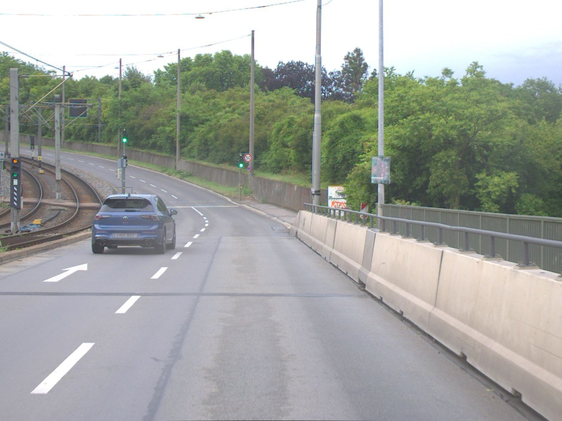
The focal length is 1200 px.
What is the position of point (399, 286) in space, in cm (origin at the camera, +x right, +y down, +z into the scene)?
(158, 100, 1606)

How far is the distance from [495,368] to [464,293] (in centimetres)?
202

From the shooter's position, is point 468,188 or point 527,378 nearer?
point 527,378

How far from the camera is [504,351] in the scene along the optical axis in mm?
9574

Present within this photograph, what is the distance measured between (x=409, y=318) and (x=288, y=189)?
62.2 meters

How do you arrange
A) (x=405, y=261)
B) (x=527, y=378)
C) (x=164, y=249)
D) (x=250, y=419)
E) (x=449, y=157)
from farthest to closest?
1. (x=449, y=157)
2. (x=164, y=249)
3. (x=405, y=261)
4. (x=527, y=378)
5. (x=250, y=419)

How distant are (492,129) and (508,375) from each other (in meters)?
34.9

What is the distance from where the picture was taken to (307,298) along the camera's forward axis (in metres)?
17.1

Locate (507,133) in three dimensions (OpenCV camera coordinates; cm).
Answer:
(820, -277, 4377)

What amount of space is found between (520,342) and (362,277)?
38.1 ft

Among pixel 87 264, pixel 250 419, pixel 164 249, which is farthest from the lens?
pixel 164 249

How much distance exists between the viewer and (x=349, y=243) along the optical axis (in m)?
24.6

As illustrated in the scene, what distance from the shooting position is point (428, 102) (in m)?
43.7

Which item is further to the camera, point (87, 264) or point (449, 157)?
point (449, 157)

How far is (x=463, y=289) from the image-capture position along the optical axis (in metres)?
11.6

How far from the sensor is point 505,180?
1672 inches

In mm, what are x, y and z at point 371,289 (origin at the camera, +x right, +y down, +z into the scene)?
(1377, 1210, 18454)

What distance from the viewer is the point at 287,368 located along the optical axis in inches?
402

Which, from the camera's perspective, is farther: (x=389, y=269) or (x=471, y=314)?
(x=389, y=269)

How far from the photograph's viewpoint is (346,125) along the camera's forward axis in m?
62.6

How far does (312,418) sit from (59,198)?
70.1 metres

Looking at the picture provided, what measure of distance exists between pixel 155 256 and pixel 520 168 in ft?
73.8

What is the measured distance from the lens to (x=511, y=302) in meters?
9.61
